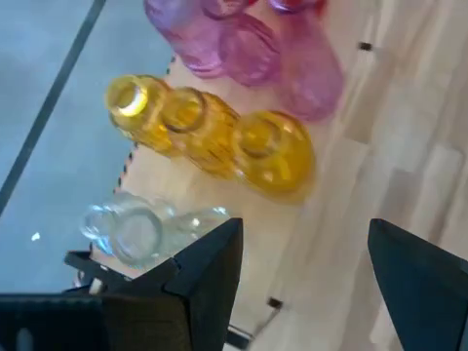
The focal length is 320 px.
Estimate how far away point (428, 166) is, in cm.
43.7
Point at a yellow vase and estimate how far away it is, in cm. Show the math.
Location: (136, 98)
Opposite edges: (135, 75), (144, 144)
Size in the image = sqrt((144 - 135)^2 + (144 - 75)^2) = 70 px
Real size: about 5.9 cm
Depth = focal length * real size / size in the image = 320 * 5.9 / 70 = 27.0 cm
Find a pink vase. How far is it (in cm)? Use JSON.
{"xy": [189, 30], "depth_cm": 28.1}
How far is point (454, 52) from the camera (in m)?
0.460
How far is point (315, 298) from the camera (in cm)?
43.0
